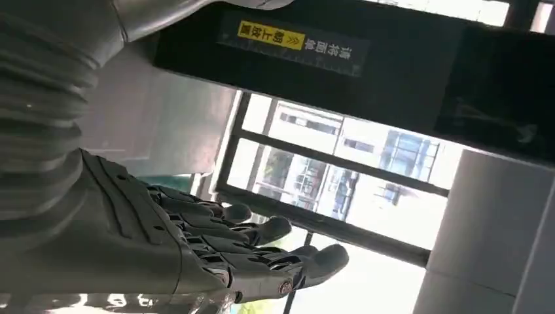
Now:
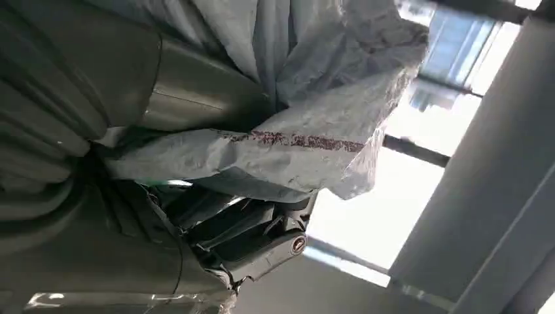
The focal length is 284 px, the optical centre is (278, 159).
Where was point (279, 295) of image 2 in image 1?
out of view
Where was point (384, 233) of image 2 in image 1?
out of view
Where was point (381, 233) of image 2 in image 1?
out of view
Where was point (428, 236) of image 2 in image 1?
out of view
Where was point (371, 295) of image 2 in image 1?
out of view
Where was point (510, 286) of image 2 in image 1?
out of view
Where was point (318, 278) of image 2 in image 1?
out of view
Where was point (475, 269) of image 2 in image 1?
out of view
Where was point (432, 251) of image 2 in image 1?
out of view
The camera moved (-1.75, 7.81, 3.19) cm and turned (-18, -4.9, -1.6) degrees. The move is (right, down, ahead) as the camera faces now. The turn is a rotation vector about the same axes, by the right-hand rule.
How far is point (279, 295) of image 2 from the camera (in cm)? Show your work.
Same point in image 1: out of view, so can't triangulate
Estimated depth ≈ 216.0 cm
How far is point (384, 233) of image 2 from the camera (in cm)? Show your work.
Same point in image 1: out of view, so can't triangulate
Estimated depth ≈ 223.8 cm
